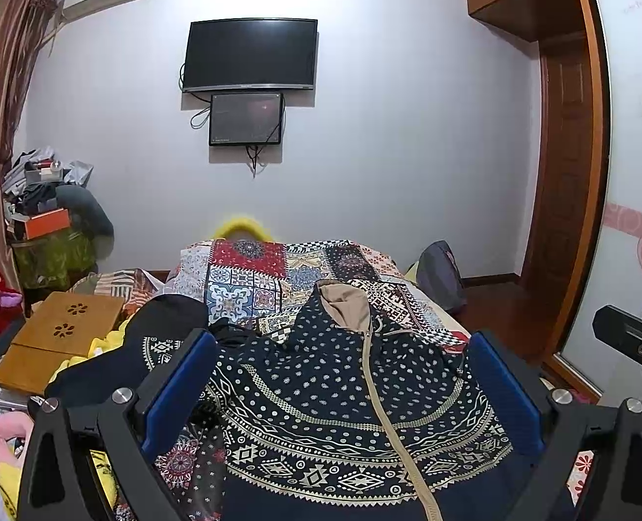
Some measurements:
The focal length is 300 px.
In this image, which is closer: the spot at pixel x=591, y=350 or the spot at pixel x=261, y=82?
The spot at pixel x=591, y=350
Of the two, the spot at pixel x=282, y=226 and the spot at pixel x=289, y=438, which one is farther back?
The spot at pixel x=282, y=226
The spot at pixel x=228, y=142 or the spot at pixel x=473, y=233, which one's closer?
The spot at pixel x=228, y=142
Tell me how far into the scene the spot at pixel x=101, y=264 sits, measured from the camera. A rough figure will do.
About 1.6 metres
